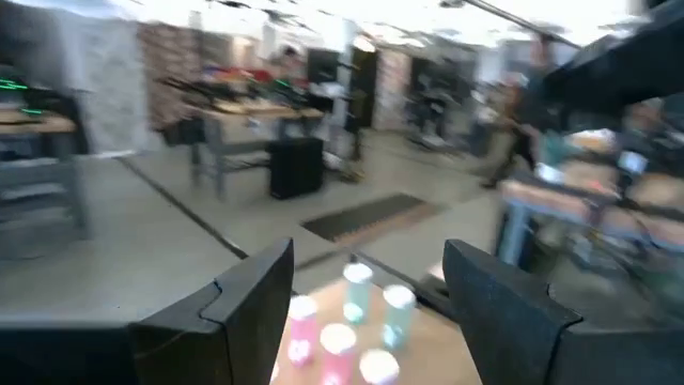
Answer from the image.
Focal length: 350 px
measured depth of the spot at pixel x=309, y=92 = 3795 millimetres
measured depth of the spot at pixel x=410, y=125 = 5445 millimetres
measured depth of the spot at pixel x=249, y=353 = 66 millimetres
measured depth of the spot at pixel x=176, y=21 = 3782 millimetres
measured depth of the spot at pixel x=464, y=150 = 5333 millimetres
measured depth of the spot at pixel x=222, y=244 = 2500 millimetres
